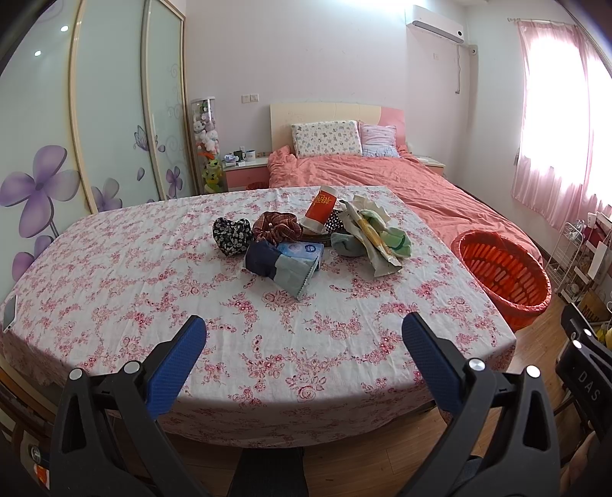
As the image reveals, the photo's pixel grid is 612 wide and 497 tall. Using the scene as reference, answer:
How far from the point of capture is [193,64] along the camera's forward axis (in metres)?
1.557

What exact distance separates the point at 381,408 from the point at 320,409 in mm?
75

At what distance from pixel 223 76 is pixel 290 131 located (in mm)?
905

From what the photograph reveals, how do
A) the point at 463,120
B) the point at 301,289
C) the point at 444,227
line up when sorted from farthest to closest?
the point at 463,120 > the point at 444,227 > the point at 301,289

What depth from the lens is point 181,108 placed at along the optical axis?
1.574m

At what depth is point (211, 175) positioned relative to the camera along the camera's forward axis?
1885mm

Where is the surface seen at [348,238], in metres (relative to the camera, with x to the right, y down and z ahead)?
(0.065, -0.019, 0.349)

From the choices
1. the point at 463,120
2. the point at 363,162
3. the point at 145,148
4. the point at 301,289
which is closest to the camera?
the point at 301,289

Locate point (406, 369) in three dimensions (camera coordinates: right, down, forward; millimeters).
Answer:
(100, 117, 197)

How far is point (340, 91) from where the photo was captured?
1881mm

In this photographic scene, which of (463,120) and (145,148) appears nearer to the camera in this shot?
(145,148)

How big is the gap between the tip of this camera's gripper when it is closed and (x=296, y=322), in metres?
0.126

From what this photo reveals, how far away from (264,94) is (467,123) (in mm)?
2315

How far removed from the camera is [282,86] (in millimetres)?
1822

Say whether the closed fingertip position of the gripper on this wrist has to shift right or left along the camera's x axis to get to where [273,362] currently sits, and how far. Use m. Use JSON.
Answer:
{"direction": "left", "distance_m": 0.030}

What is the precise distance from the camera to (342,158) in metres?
1.711

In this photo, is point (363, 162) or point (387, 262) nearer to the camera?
point (387, 262)

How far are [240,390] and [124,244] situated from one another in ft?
1.278

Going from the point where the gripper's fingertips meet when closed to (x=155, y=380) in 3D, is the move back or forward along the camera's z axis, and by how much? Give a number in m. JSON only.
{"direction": "back", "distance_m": 0.071}

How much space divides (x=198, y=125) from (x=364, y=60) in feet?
5.541

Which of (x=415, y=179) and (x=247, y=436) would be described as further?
(x=415, y=179)

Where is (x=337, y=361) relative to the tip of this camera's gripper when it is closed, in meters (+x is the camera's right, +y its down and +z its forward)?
(0.033, 0.072, 0.081)

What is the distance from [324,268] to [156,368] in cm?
28.2

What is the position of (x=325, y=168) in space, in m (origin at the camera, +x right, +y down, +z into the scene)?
(0.141, -0.558, 1.525)

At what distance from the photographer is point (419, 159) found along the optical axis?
1.931m

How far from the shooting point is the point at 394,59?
169.1 centimetres

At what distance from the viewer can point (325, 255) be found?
0.365m
